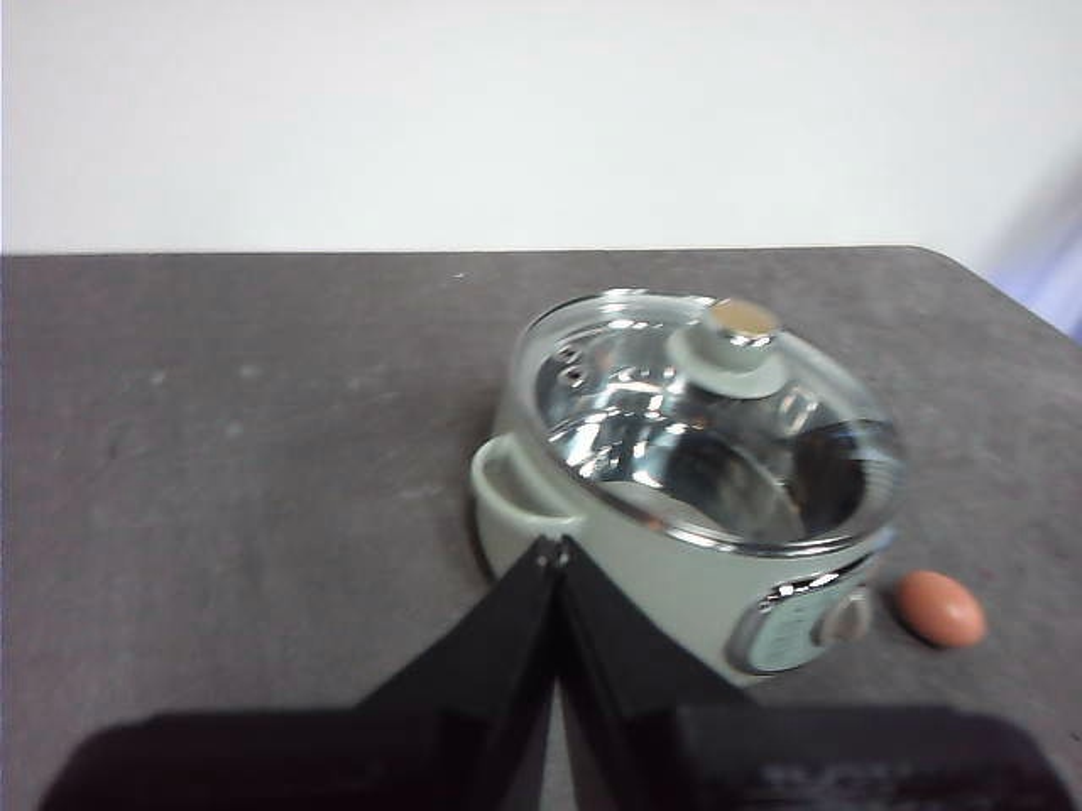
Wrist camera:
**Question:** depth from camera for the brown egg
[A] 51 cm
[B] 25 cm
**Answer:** A

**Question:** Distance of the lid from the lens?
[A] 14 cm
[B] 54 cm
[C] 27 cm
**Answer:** B

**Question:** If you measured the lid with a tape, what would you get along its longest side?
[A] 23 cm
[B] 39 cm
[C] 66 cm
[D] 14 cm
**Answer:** A

